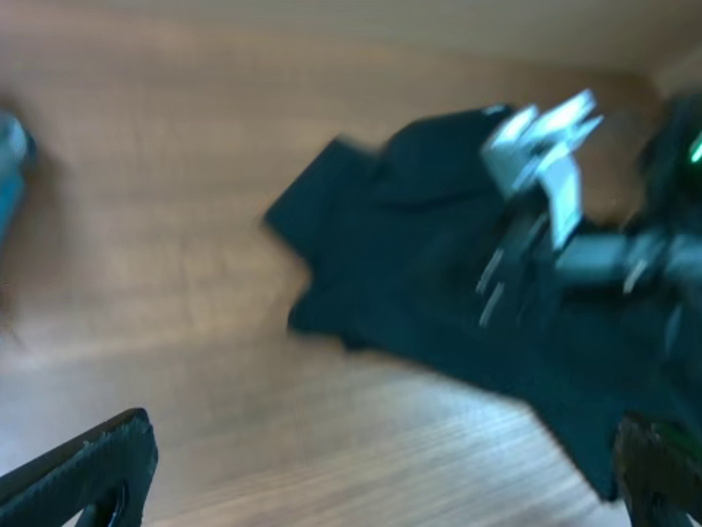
Give a pixel on a black garment, and its distance along the optical axis in centimetres. Not visible? Then just say 'can't see it'. Answer: 417,294, 51 cm
Can you tell how far the spot at 692,230 is from the camera? In centimetres, please. No need to be exact. Answer: around 25 cm
Does the spot at 372,111 appear deeper in the image than the spot at 552,366? True or false? Answer: true
